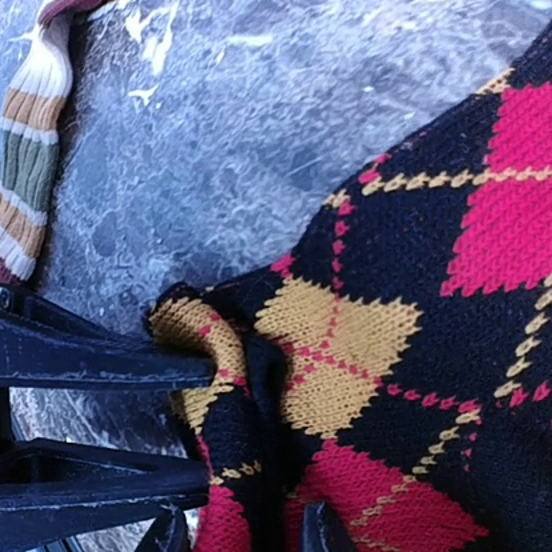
**Question:** If you push the striped sock @ (7, 231) toward the centre of the photo, on which side of it are you, left or right?
**Answer:** left

**Question:** Suppose a hand presses on the camera-view left side of the striped sock @ (7, 231) and shoves it sideways; will the striped sock @ (7, 231) go toward the gripper or away from the gripper?
**Answer:** toward the gripper

